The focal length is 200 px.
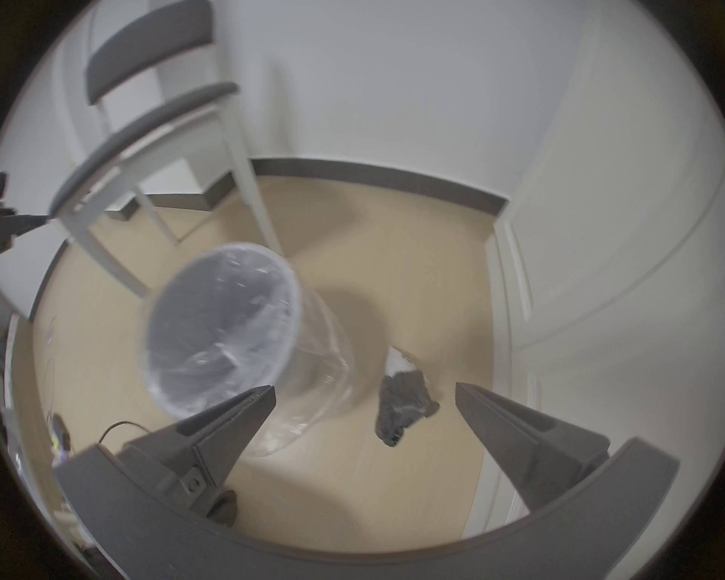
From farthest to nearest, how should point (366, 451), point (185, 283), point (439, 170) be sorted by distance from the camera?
point (439, 170), point (366, 451), point (185, 283)

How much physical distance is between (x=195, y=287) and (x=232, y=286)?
59 millimetres

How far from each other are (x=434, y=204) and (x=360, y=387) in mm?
678

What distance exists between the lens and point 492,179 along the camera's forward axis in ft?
1.873

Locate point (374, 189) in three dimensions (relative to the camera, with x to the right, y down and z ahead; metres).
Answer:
(0.047, -0.403, 0.725)

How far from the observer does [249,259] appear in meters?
0.259

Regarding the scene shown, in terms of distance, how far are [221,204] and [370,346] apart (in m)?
0.839

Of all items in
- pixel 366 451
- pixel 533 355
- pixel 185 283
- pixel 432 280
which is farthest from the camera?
pixel 432 280

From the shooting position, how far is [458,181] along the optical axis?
24.54 inches

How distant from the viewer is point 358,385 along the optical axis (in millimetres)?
379

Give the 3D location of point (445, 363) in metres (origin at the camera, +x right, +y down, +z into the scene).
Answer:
(0.186, 0.162, 0.405)

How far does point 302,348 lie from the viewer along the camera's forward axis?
18.8 cm

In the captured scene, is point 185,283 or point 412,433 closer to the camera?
point 185,283

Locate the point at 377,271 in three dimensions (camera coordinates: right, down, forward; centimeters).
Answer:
(3.8, -5.1, 52.2)

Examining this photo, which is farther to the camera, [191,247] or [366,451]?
[191,247]

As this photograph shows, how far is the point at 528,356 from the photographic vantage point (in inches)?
10.90

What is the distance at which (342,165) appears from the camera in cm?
69.3

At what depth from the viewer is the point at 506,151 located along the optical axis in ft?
1.536

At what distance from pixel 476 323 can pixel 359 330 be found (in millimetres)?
298

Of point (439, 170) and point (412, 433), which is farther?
point (439, 170)

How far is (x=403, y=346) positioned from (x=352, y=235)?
14.07 inches

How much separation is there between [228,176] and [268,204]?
28.0 cm

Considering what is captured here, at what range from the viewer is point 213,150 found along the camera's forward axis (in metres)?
0.549
